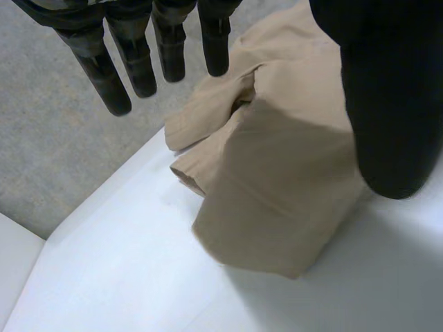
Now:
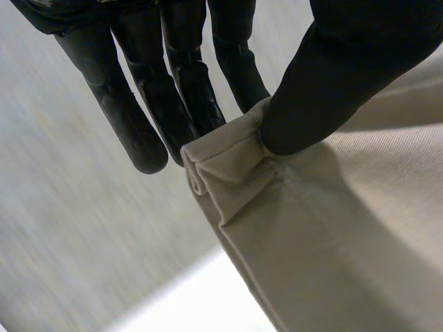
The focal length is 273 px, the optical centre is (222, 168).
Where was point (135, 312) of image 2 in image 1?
[105, 184]
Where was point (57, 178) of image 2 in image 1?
out of view
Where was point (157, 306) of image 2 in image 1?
[121, 174]
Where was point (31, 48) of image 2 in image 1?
out of view
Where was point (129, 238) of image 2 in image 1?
[81, 118]
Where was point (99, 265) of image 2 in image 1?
[60, 147]
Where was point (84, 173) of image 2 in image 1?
[12, 54]
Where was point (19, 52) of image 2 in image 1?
out of view
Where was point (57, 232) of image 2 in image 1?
[6, 119]
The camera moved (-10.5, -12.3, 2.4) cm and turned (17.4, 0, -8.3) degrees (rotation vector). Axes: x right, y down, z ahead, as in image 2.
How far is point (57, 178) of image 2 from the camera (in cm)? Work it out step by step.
Match in image 1: out of view, so can't triangulate
Depth ~ 54.3 cm
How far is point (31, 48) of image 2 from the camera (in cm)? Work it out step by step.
Match in image 1: out of view, so can't triangulate
Depth ~ 51.8 cm
